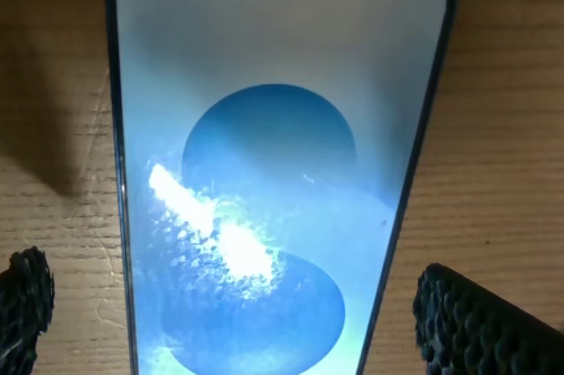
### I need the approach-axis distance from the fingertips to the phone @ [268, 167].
2.2 cm

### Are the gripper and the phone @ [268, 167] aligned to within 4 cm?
yep

